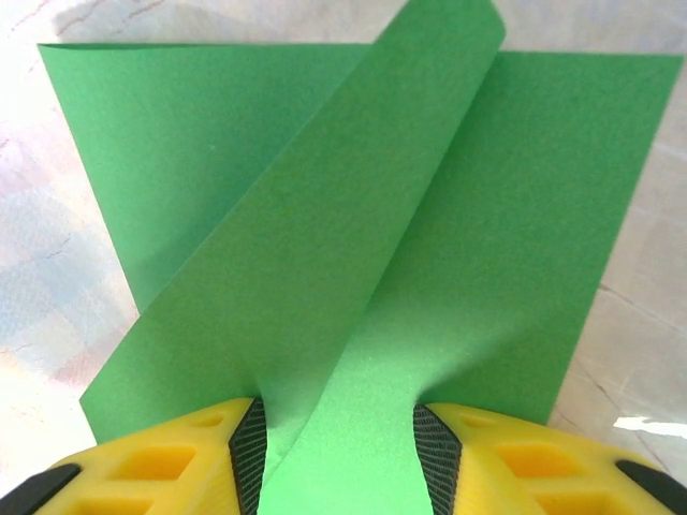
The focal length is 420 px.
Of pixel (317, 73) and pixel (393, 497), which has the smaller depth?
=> Should be pixel (317, 73).
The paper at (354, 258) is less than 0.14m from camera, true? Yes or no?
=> Yes.
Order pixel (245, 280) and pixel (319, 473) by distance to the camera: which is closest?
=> Pixel (245, 280), by the look of it.
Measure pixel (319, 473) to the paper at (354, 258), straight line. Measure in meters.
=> Best guess: 0.072m.
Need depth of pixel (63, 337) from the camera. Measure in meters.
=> 0.142m or so.
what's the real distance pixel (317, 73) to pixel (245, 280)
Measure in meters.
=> It's about 0.040m.
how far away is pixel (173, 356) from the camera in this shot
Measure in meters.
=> Estimated at 0.096m.
